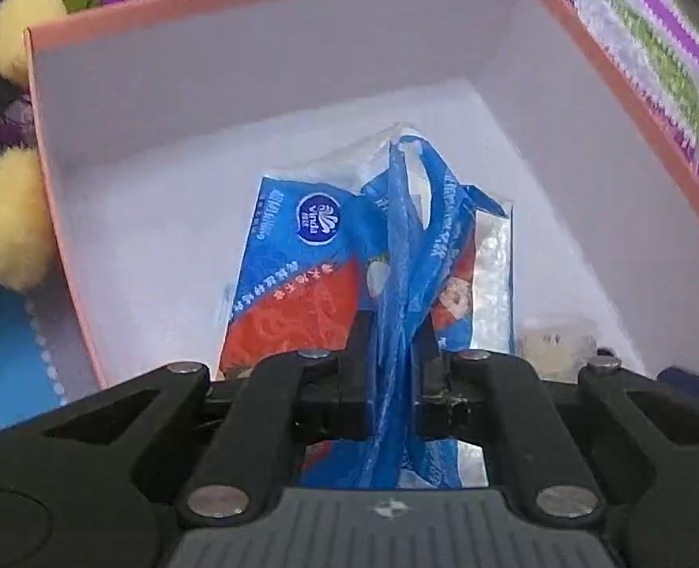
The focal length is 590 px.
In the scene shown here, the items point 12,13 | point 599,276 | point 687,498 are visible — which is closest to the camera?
point 687,498

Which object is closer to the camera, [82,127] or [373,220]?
[373,220]

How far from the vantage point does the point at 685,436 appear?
0.078 metres

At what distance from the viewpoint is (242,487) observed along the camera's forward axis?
0.223ft

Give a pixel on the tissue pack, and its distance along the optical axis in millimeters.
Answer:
(348, 261), 157 millimeters

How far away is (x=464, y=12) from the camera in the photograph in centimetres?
34.0

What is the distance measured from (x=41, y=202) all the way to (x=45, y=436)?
0.178 meters

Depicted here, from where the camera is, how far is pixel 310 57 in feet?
1.058

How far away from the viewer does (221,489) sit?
6.8 centimetres

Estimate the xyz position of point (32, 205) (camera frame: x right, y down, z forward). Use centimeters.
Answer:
(-13.1, -2.8, 21.8)

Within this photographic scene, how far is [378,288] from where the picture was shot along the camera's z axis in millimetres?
151

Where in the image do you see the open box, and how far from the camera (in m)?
[606, 146], 0.332 m

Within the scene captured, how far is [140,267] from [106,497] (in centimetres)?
26.3

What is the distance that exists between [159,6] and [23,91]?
3.36 inches

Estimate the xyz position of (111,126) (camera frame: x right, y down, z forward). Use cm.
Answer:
(-12.9, -8.0, 29.3)

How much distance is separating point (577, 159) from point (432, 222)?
0.252 m

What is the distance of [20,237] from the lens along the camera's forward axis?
21.6cm

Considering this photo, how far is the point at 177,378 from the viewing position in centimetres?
9.8
